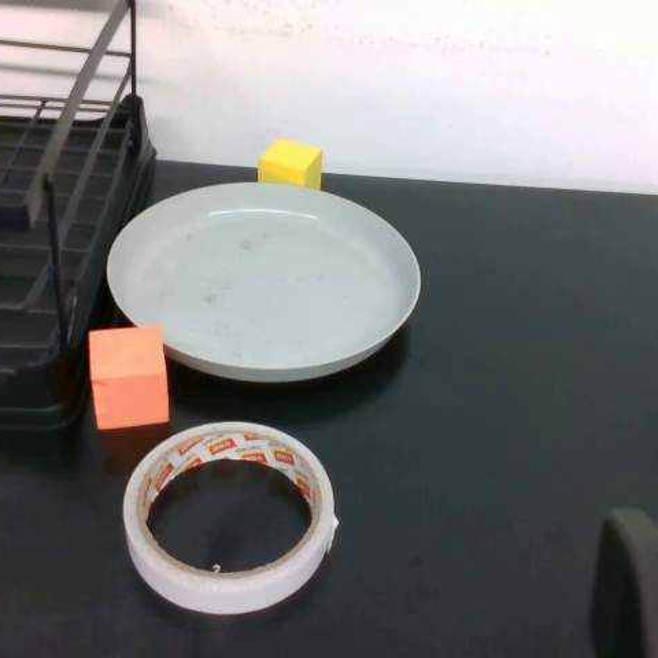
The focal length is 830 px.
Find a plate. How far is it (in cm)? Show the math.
Position in the image: (266, 281)
Endpoints: (108, 283), (420, 283)
Span in pixels = 420 - 108 = 312 px
Real span ≈ 19.9 cm
Depth = focal length · real span / span in pixels = 830 · 19.9 / 312 = 52.9 cm
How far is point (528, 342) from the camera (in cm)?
55.2
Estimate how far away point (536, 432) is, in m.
0.490
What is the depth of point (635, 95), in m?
0.696
